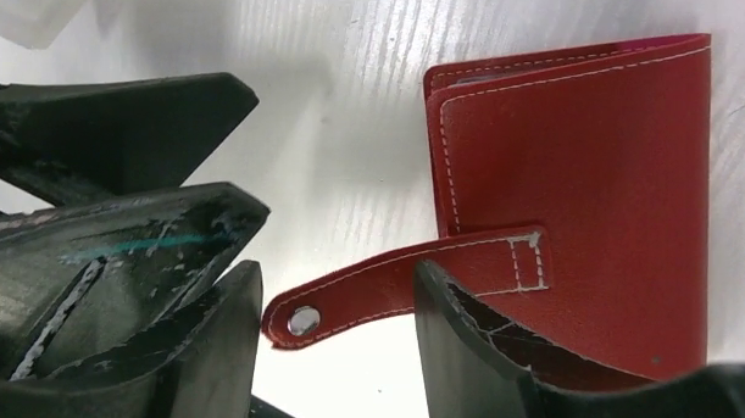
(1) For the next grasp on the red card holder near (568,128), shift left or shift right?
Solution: right
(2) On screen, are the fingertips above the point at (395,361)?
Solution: yes
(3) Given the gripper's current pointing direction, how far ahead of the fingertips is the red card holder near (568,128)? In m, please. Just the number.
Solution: 0.028
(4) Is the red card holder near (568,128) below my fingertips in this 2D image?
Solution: no
